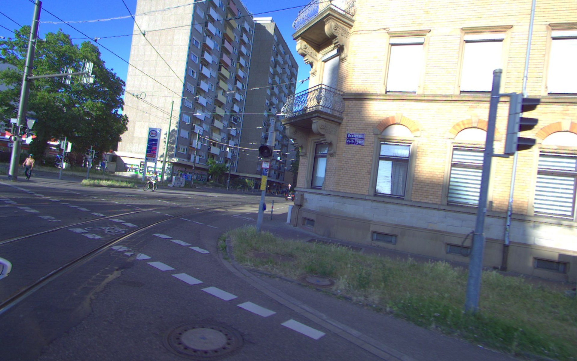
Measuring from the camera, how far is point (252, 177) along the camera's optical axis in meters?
75.0

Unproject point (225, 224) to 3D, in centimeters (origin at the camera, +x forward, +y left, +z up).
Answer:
(1169, 252, -136)

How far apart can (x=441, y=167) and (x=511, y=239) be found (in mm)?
2897

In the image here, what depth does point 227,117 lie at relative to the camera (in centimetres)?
6952

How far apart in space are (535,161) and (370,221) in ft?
16.9

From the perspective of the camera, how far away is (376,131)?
10489mm

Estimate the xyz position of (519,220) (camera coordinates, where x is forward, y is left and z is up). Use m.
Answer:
(8.95, -6.94, -0.91)

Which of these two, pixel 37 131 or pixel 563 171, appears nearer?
pixel 563 171

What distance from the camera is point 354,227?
34.5ft

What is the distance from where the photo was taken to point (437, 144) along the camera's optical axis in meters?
9.85

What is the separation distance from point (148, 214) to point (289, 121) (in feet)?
21.3

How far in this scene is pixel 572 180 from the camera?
8864 millimetres

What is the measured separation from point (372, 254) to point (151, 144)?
127 feet

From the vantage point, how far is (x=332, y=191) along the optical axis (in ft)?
36.1

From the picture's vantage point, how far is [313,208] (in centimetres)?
1192

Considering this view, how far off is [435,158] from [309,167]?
4866 mm

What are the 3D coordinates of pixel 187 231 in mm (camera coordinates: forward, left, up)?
(8898, 3070, -1229)

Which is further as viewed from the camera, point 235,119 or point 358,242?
point 235,119

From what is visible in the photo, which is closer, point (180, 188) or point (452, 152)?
point (452, 152)

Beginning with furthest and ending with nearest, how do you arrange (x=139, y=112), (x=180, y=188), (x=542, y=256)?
(x=139, y=112)
(x=180, y=188)
(x=542, y=256)

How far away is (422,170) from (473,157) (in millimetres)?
1638

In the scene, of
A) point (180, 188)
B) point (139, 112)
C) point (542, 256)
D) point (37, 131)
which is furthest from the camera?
point (139, 112)

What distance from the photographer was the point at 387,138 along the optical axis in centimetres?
1037
